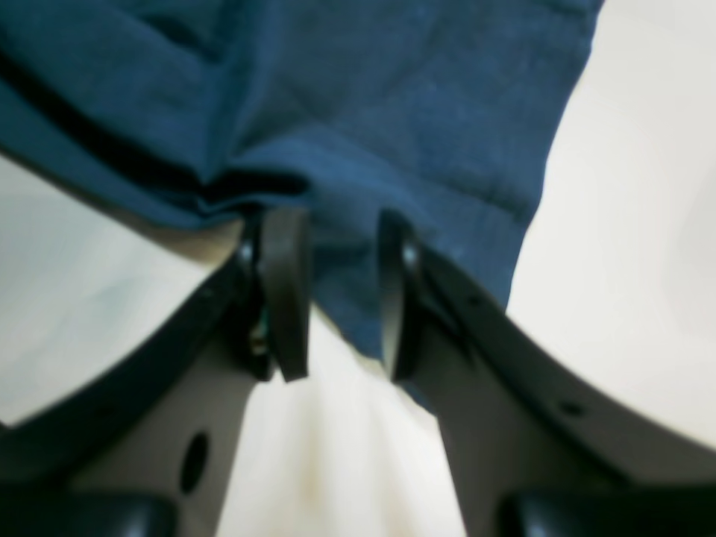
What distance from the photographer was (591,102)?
0.684 feet

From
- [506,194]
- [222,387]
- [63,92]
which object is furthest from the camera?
[506,194]

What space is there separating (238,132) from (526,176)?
5.32 inches

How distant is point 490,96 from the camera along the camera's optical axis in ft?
0.64

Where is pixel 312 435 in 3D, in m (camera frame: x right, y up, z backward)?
(-0.020, -0.072, -0.176)

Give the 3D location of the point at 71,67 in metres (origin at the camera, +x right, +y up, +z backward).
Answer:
(-0.103, 0.072, -0.142)

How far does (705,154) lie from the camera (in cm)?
22.3

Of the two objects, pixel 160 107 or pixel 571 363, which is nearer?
pixel 160 107

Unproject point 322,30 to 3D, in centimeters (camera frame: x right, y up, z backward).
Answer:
(-1.4, 9.4, -16.2)

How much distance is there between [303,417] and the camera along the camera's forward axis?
0.573 ft

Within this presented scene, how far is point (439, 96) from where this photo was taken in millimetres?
190

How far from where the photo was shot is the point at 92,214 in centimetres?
15.7

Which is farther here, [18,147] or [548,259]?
[548,259]

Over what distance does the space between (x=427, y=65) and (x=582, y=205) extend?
0.10m

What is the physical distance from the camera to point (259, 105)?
144 mm

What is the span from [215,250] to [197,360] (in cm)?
10.8

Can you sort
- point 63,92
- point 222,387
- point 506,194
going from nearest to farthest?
point 222,387
point 63,92
point 506,194

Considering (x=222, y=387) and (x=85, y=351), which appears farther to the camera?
(x=85, y=351)

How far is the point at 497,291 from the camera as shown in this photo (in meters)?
0.20

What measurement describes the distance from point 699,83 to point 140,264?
293 millimetres

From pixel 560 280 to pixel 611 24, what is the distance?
13.3cm

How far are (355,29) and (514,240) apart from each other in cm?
11.8

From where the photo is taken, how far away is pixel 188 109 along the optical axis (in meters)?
0.15
